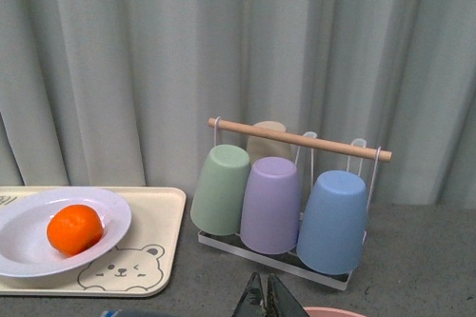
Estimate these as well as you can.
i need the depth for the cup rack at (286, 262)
52.8 cm
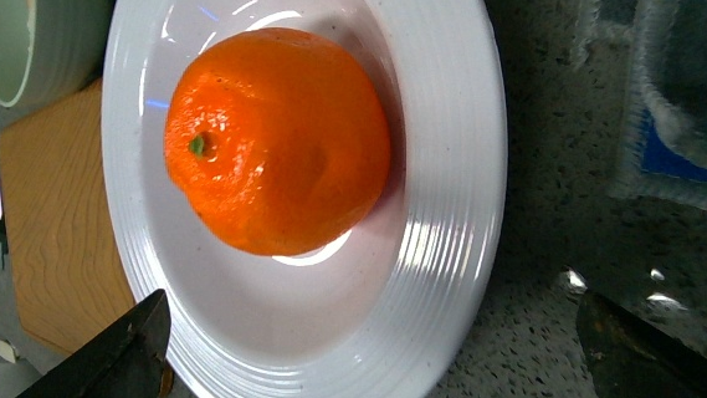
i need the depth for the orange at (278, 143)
13.2 cm
